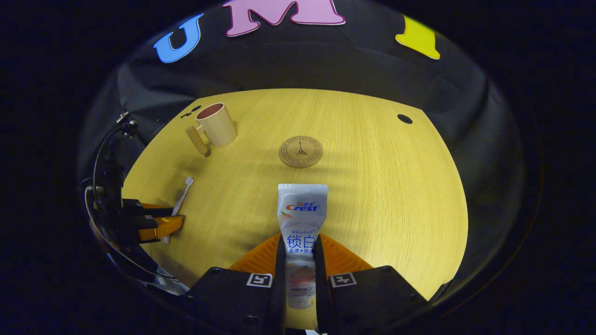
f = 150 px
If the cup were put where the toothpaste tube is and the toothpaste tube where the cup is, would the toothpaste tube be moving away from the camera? yes
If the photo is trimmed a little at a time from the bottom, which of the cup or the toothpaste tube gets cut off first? the toothpaste tube
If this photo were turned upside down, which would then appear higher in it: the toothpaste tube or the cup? the toothpaste tube
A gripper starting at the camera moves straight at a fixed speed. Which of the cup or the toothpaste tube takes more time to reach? the cup
